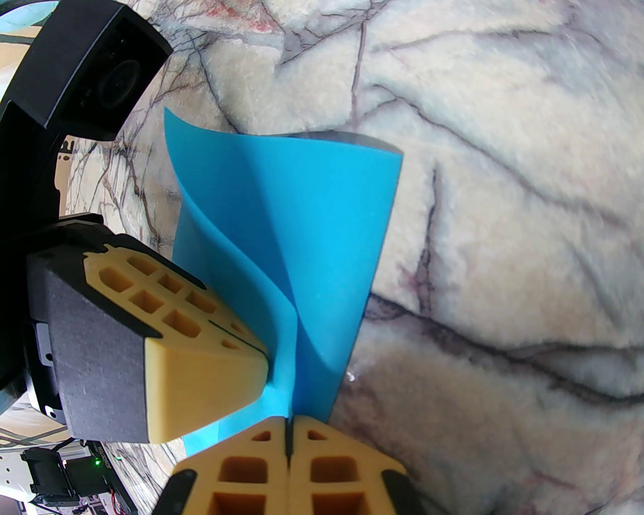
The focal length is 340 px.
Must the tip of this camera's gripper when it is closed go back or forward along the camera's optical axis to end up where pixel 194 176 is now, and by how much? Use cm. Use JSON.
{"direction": "forward", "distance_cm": 3.8}

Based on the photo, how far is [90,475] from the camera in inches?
12.94

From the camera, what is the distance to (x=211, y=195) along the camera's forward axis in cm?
12.0

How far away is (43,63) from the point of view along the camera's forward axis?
0.201 ft

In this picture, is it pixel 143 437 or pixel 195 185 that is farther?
pixel 195 185

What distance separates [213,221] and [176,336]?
0.169ft

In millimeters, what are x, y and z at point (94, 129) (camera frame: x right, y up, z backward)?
(-65, 43, -91)

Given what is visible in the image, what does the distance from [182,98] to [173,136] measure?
0.068 feet

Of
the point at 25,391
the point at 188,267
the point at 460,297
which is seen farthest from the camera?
the point at 188,267

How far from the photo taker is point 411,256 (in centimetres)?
7.0

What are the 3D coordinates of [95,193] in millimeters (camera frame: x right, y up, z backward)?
(-186, 64, -276)

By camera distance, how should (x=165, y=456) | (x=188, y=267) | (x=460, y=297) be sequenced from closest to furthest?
(x=460, y=297), (x=188, y=267), (x=165, y=456)

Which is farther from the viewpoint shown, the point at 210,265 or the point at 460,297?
the point at 210,265

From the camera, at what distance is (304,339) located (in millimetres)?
91

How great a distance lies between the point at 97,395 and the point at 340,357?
0.221 ft

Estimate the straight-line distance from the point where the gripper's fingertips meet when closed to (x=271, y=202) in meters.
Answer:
0.067

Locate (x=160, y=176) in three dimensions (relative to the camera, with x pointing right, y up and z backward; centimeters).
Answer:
(-6.7, 4.3, -16.0)

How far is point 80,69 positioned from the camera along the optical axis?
0.065 metres

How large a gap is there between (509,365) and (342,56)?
87 millimetres

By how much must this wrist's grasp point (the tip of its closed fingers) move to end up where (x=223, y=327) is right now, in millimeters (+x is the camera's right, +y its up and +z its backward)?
(-23, 29, -9)

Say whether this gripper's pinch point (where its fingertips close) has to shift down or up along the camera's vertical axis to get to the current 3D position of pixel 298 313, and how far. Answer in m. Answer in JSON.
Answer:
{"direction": "up", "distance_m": 0.034}

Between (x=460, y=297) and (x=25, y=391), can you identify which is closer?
(x=460, y=297)

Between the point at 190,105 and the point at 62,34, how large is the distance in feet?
0.267

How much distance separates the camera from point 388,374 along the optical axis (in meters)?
0.074

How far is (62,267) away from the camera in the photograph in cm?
7.3

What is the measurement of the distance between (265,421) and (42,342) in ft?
0.232

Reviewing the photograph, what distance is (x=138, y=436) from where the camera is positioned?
7.8cm
